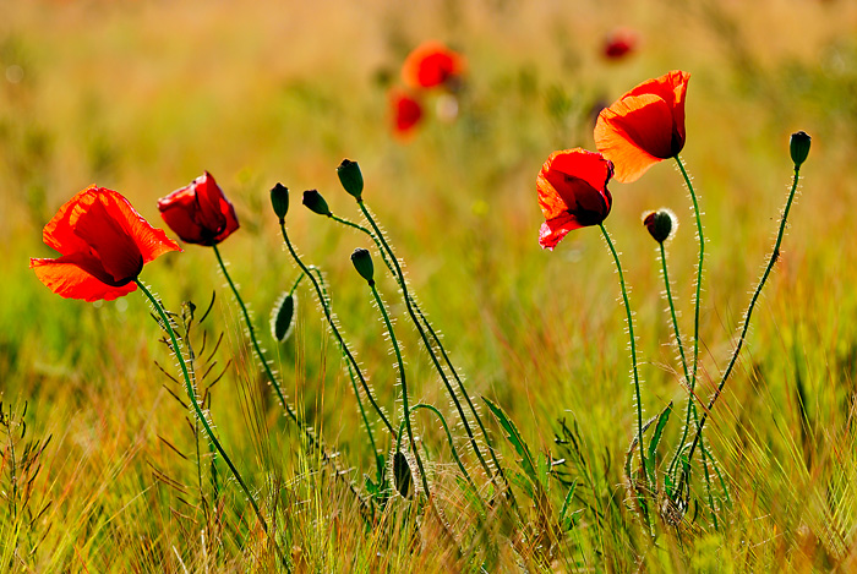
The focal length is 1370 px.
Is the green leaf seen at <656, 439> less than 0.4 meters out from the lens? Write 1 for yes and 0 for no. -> 0
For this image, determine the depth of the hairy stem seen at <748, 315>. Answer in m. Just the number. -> 0.664
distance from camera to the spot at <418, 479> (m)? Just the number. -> 0.689
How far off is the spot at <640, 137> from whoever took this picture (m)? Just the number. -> 0.681
